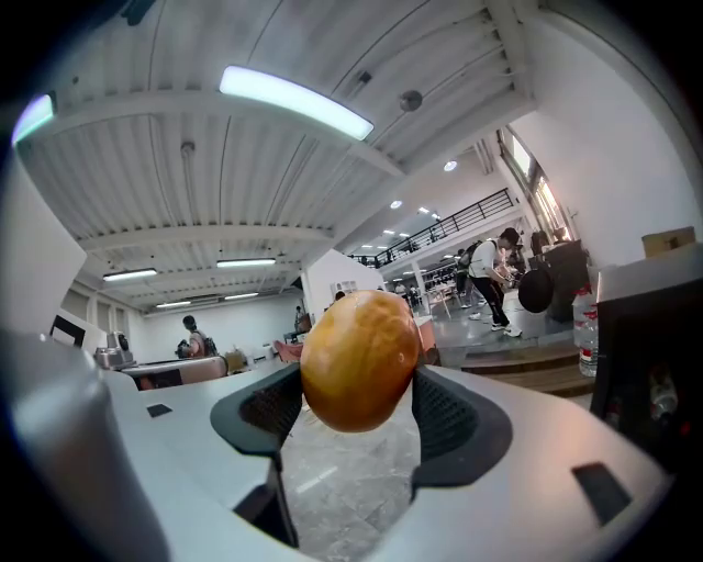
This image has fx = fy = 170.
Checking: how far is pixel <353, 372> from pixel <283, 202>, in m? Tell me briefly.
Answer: The distance of pixel <353, 372> from pixel <283, 202> is about 2.738 m.
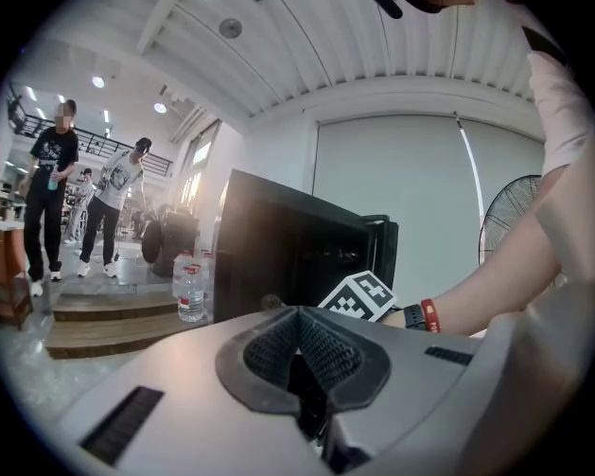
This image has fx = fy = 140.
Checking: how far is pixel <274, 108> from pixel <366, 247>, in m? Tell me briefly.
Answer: The distance of pixel <274, 108> from pixel <366, 247> is about 2.656 m.
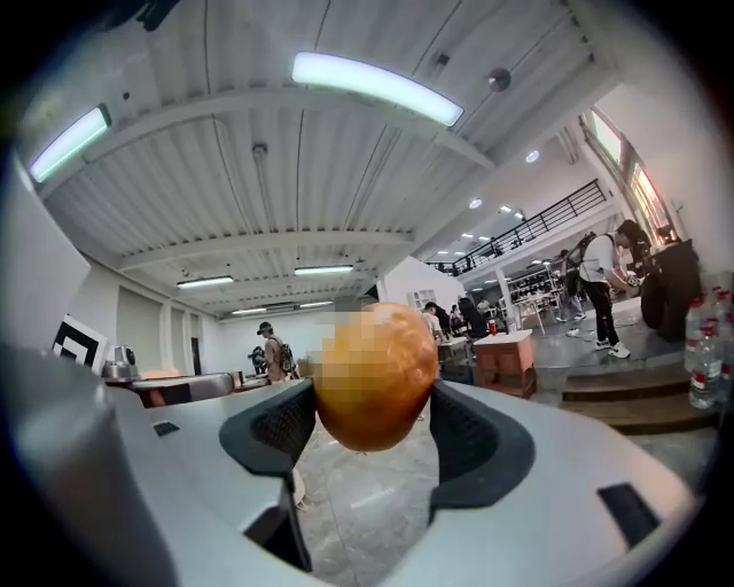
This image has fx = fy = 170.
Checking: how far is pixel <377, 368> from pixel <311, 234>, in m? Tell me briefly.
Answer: The distance of pixel <377, 368> from pixel <311, 234> is about 2.897 m.
